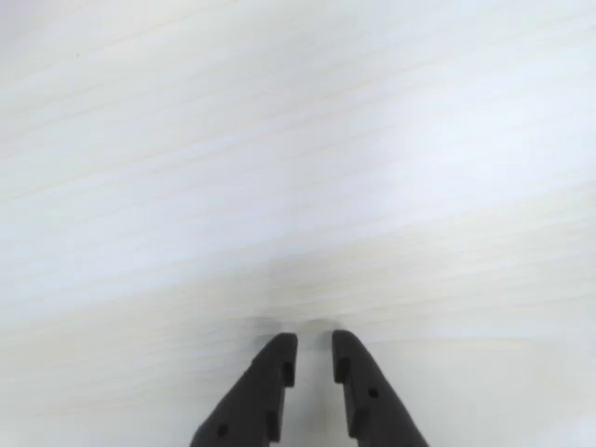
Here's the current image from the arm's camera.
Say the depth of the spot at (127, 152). Close to 135mm.
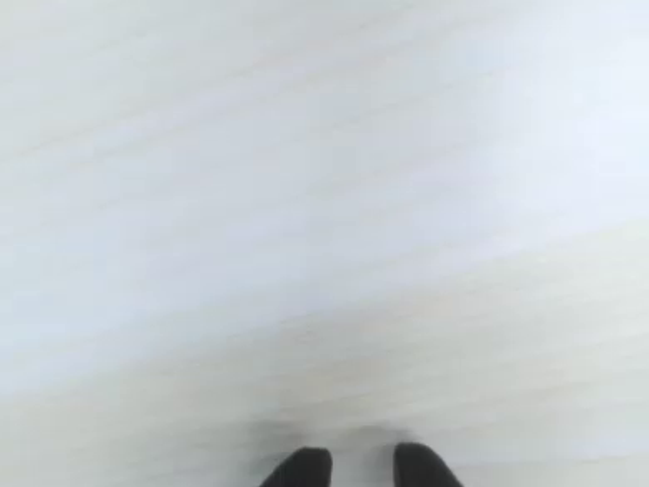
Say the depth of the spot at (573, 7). Close to 124mm.
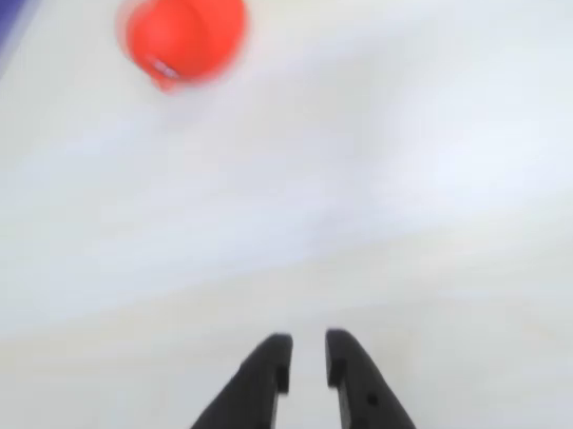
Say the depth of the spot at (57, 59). Close to 224mm.
